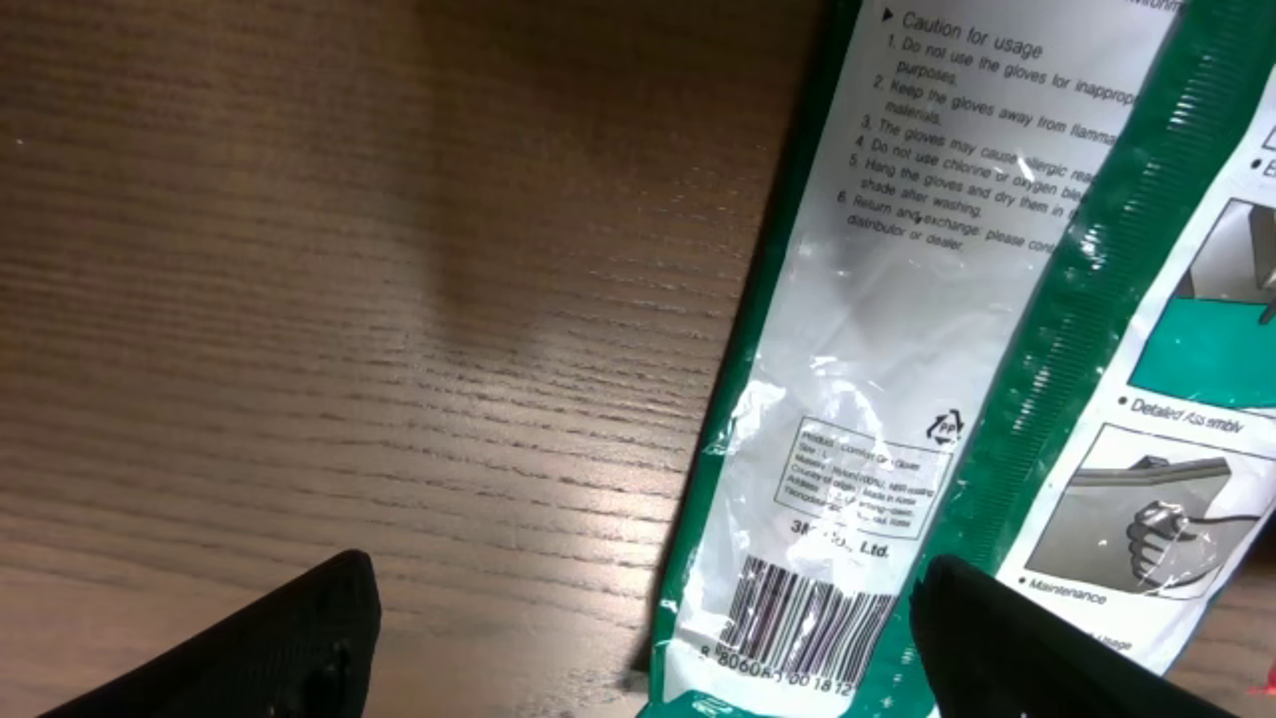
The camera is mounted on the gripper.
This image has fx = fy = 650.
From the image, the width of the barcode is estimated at three centimetres.
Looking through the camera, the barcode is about fifteen centimetres away.
